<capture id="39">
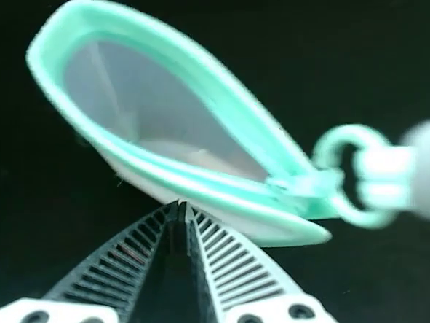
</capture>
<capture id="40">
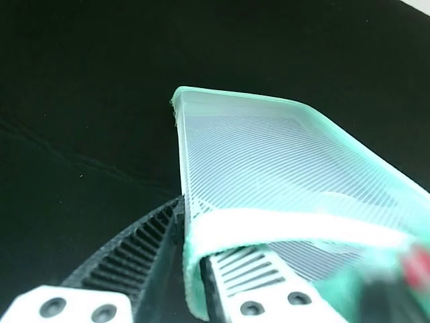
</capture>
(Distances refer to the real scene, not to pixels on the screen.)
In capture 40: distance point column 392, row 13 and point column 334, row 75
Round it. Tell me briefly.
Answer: ~0.09 m
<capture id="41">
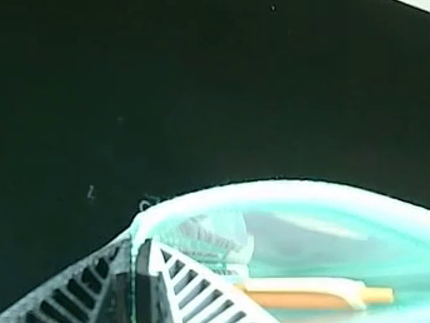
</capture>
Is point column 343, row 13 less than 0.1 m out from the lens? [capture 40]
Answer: No
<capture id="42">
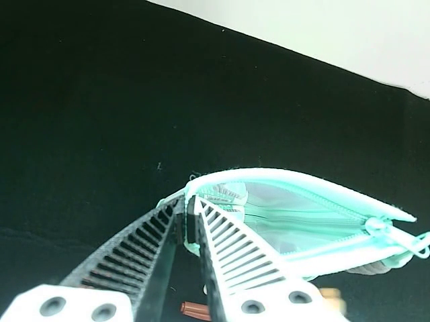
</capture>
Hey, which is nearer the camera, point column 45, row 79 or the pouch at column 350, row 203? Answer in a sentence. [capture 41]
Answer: The pouch at column 350, row 203 is closer.
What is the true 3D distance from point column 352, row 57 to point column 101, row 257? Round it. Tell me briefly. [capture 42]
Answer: Around 0.35 m.
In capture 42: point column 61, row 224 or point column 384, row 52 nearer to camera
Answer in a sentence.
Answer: Point column 61, row 224 is closest.
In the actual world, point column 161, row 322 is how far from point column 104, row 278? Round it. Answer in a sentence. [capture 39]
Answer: I'd say 0.21 m.
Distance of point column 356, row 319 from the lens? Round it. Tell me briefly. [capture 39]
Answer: 0.30 m.
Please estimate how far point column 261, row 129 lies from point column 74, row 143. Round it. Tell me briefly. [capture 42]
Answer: Estimated: 0.18 m.
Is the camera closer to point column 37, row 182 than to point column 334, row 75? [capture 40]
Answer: Yes
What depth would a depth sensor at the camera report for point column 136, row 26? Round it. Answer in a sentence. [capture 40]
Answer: It's about 0.27 m away.
